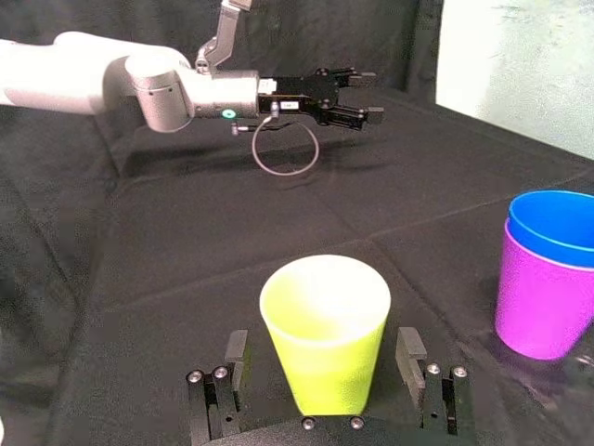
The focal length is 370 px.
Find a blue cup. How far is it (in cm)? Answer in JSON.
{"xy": [551, 222], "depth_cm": 23.3}
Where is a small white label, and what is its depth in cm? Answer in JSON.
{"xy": [291, 104], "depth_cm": 43.5}
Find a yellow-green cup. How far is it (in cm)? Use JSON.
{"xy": [325, 304], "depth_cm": 21.1}
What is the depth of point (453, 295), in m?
0.286
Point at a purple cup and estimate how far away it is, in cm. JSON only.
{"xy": [545, 302], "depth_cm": 20.2}
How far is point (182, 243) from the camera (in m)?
0.382
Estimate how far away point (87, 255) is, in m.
0.909
